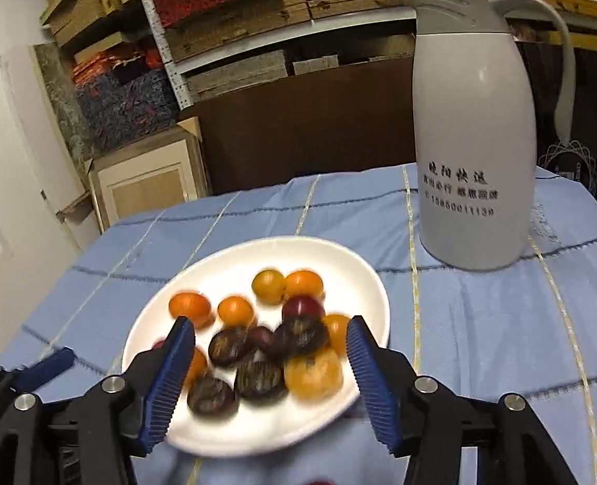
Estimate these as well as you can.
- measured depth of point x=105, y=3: 90.5 cm
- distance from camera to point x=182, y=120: 111.1 cm
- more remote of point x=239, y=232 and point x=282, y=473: Point x=239, y=232
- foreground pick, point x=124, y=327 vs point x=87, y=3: Point x=124, y=327
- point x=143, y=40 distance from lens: 134.3 cm
